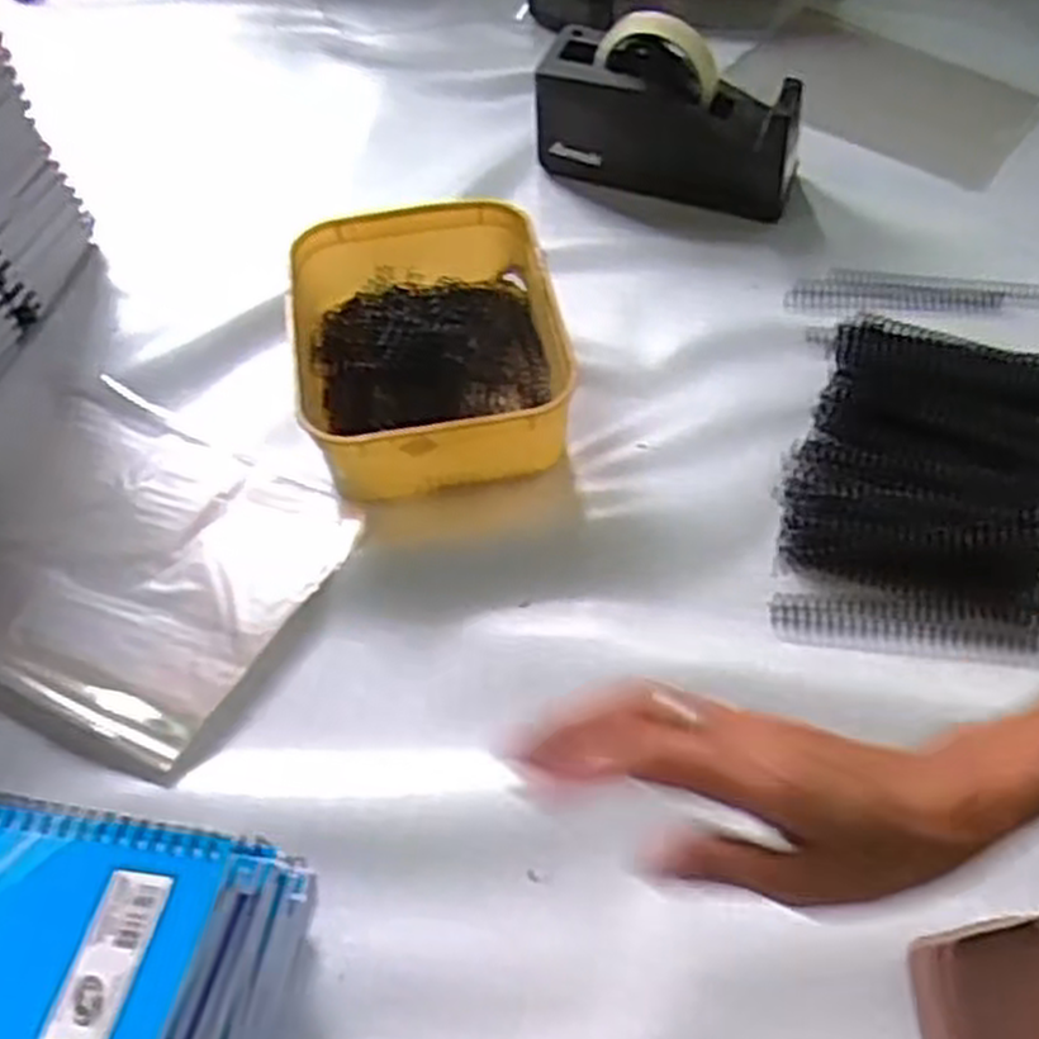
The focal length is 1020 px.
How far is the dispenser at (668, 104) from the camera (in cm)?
78.4
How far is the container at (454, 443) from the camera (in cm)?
64.1
